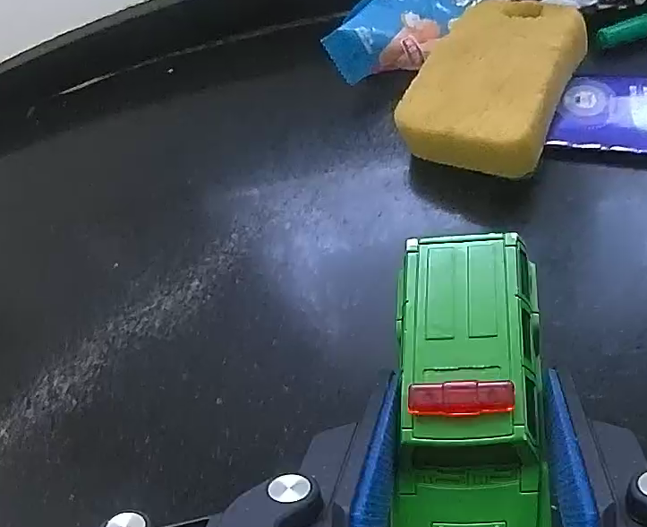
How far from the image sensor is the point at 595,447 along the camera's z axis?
0.08 meters

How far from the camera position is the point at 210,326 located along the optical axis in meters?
0.23

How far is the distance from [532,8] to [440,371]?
0.22 m

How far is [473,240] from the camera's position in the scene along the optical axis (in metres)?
0.12

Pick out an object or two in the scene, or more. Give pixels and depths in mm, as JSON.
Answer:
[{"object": "black counter", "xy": [126, 294], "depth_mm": 257}, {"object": "green toy car", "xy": [471, 384], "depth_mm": 102}, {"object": "yellow sponge", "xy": [493, 88], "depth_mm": 219}]

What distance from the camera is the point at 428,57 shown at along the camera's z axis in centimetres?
24.4

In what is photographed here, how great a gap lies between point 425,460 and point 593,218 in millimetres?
152

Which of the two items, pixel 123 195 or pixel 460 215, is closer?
pixel 460 215

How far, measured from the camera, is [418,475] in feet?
0.35

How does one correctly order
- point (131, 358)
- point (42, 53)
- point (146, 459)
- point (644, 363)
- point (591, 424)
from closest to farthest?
1. point (591, 424)
2. point (644, 363)
3. point (146, 459)
4. point (131, 358)
5. point (42, 53)

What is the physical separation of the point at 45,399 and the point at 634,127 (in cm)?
30.8

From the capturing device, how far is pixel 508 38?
22.9 centimetres

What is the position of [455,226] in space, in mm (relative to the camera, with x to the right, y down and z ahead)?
(56, -16, 226)

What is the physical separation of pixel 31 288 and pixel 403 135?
0.22 meters

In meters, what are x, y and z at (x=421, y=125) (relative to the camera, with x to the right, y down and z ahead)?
(0.041, -0.059, 0.226)

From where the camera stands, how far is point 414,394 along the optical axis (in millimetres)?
105

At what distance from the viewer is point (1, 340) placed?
26.8cm

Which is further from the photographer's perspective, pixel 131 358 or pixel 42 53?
pixel 42 53
